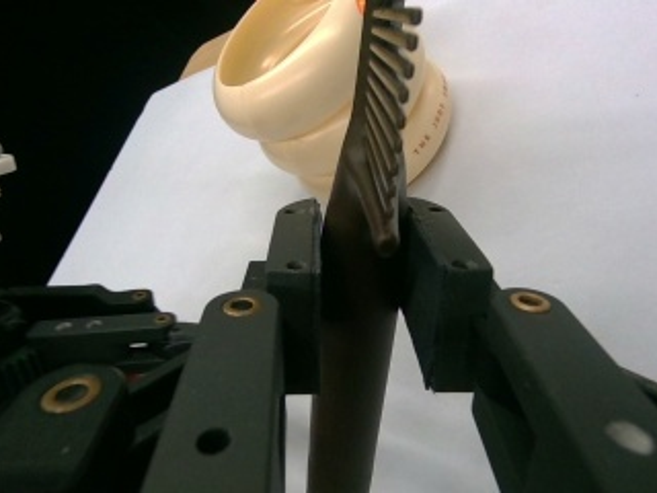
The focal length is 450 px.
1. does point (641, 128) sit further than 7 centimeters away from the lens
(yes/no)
yes
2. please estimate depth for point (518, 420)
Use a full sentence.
The z-distance from the camera to point (518, 420) is 6.4 centimeters.
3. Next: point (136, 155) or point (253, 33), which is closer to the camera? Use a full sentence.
Point (136, 155) and point (253, 33) differ in depth, and the closer of them is point (253, 33).
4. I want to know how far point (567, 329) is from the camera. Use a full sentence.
Looking through the camera, point (567, 329) is about 6.7 centimeters away.
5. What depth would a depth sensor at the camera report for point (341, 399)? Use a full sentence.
In camera coordinates, point (341, 399) has a depth of 9.7 centimeters.
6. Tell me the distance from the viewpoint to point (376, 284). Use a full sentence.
The camera is separated from point (376, 284) by 9.1 centimeters.
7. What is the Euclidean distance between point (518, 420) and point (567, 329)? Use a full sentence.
Point (518, 420) and point (567, 329) are 1.5 centimeters apart.
